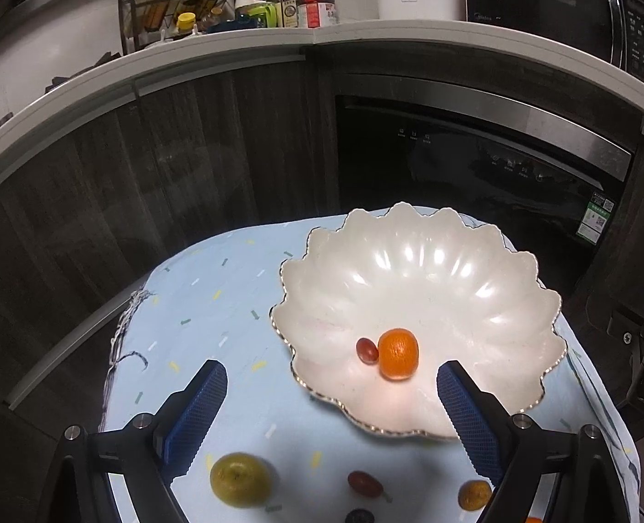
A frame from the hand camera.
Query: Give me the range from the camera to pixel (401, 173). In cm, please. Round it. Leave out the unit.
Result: 55
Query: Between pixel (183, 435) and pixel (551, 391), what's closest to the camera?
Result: pixel (183, 435)
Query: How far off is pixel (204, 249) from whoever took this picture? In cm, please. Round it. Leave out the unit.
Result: 42
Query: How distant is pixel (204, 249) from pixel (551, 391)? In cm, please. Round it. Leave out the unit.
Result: 51
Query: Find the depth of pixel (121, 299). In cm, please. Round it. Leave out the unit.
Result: 43
